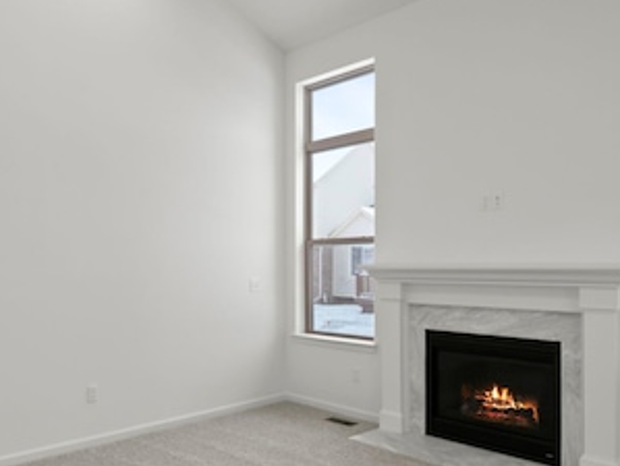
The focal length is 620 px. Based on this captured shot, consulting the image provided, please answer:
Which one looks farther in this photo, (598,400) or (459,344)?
(459,344)

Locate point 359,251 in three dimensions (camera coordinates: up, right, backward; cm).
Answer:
(-16, 39, -522)

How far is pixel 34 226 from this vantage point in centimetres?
390

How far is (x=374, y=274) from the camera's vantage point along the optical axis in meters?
4.64

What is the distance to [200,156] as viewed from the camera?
4904 millimetres

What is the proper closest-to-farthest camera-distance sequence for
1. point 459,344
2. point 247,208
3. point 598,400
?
1. point 598,400
2. point 459,344
3. point 247,208

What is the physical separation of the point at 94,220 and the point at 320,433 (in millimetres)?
2226

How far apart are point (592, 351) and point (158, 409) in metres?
2.94

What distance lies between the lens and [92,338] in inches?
164

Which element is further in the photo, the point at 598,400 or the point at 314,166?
the point at 314,166

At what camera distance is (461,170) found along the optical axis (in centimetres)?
438

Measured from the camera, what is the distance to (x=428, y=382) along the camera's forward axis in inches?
176

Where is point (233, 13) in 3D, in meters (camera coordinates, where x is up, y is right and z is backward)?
(1.82, -0.66, -5.23)

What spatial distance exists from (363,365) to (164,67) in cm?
278

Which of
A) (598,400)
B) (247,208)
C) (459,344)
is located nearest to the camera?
(598,400)

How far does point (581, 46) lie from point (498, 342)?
1.88m

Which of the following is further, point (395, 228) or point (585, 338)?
point (395, 228)

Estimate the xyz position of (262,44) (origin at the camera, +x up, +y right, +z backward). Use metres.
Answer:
(1.64, -0.44, -5.48)

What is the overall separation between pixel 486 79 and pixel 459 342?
1.78m

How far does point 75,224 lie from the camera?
13.5 feet

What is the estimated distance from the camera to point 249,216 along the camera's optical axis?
5.29 m

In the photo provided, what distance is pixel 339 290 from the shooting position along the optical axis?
5.35 meters

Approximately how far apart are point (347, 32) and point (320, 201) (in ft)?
4.69
